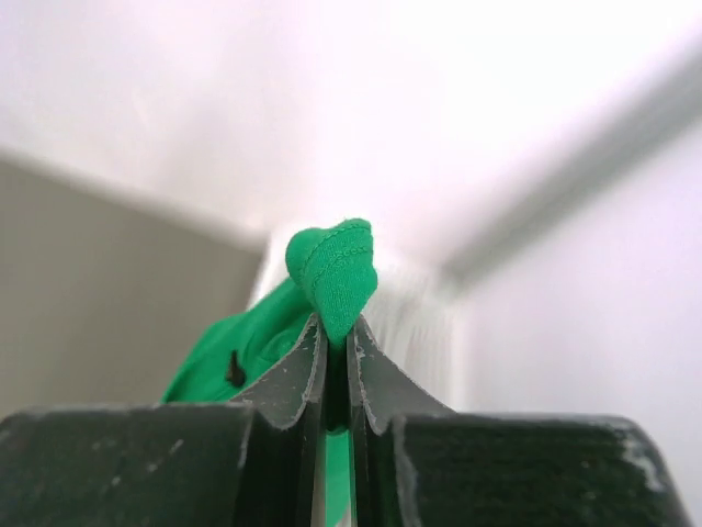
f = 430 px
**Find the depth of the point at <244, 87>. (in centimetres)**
41.0cm

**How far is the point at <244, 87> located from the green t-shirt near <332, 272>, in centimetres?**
34.4cm

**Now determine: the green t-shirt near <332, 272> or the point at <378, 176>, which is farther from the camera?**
the point at <378, 176>

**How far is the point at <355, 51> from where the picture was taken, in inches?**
14.3in

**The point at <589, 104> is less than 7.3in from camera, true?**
nope

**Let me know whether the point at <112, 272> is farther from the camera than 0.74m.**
nope

